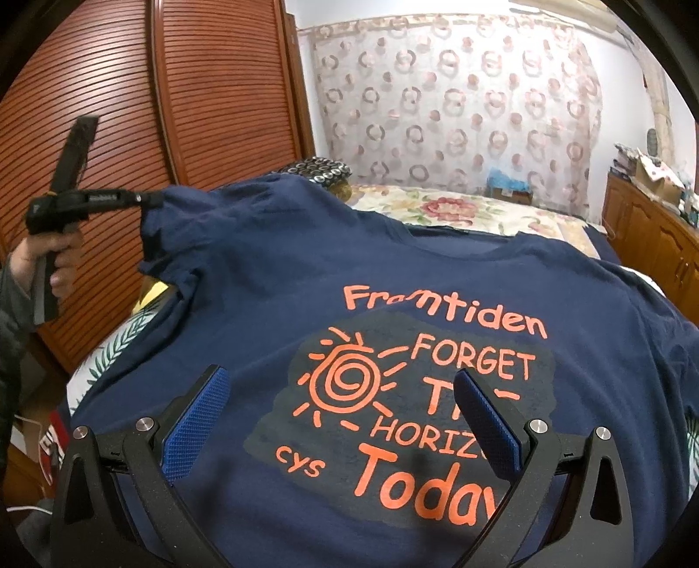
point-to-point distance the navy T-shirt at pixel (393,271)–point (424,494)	0.213 metres
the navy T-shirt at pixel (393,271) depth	0.278 metres
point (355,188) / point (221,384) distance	1.466 metres
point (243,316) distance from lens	0.245 metres
